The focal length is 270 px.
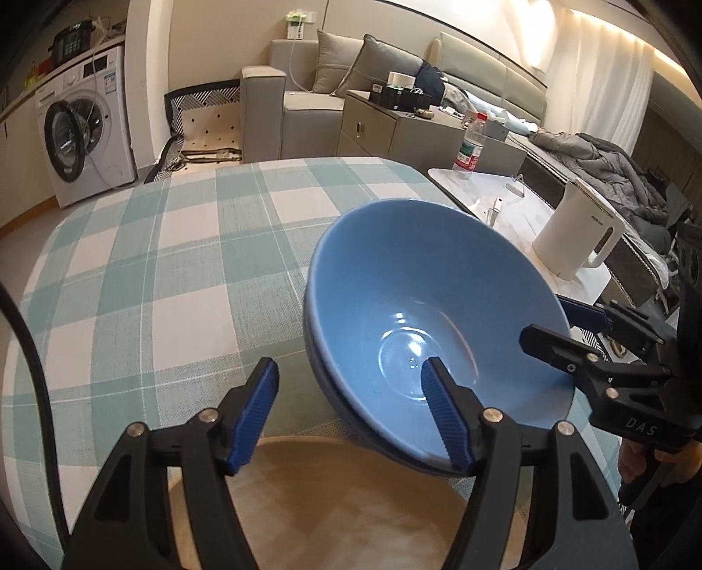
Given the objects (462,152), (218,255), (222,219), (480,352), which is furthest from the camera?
(462,152)

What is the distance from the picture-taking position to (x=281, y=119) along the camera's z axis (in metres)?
1.040

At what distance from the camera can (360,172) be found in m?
0.425

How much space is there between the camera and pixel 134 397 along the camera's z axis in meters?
0.148

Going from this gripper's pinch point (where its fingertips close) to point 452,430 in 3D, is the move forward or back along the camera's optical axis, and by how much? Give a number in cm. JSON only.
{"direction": "back", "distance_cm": 5.7}

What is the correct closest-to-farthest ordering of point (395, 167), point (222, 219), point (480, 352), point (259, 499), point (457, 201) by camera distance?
point (259, 499)
point (480, 352)
point (222, 219)
point (395, 167)
point (457, 201)

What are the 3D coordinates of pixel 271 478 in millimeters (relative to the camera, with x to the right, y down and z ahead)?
(-47, 113, 129)

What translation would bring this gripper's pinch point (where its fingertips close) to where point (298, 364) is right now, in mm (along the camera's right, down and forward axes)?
(-38, 21, 68)

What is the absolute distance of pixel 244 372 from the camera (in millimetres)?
185

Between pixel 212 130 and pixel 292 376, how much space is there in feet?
6.630

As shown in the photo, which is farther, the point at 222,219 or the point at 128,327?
the point at 222,219

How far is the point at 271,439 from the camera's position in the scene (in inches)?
4.97

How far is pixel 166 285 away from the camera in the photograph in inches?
8.62

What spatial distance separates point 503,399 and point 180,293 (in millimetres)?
276

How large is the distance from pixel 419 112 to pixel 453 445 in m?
0.879

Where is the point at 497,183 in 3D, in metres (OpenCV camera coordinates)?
(0.546, -0.394, 0.820)

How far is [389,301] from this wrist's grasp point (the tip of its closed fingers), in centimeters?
6.3

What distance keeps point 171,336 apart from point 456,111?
1.698 metres

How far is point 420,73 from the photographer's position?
1.182 metres

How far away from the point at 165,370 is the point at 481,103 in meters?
2.223

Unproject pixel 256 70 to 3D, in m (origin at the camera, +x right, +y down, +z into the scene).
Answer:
(-0.477, -1.144, 0.985)

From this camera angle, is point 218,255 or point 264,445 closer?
point 264,445

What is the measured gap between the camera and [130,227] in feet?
0.851

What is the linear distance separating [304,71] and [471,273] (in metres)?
1.840

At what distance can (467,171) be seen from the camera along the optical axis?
0.725 metres

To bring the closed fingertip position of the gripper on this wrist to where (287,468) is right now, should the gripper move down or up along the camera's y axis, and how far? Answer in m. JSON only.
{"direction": "down", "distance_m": 0.070}
